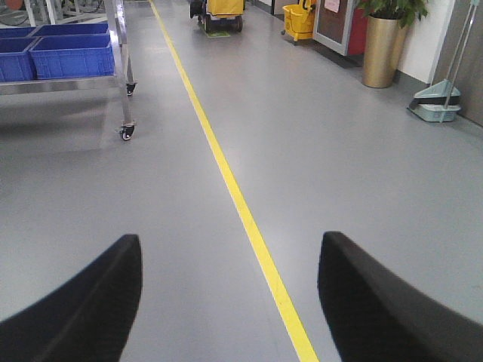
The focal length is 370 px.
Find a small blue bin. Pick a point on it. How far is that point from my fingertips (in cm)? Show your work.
Where the fingertips would meet: at (233, 256), depth ≈ 12.0 cm
Small blue bin: at (81, 56), depth ≈ 206.6 cm
Forward = object depth - fingertip depth = 206.6 - 12.0 = 194.6 cm
Right of the fingertips ≈ -83.4 cm
Down from the fingertips ≈ -62.4 cm
Distance = sqrt(forward^2 + right^2 + down^2) = sqrt(194.6^2 + (-83.4)^2 + (-62.4)^2) = 220.7 cm
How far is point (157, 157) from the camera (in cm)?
212.1
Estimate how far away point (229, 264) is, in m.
1.45
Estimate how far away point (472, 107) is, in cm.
246.7
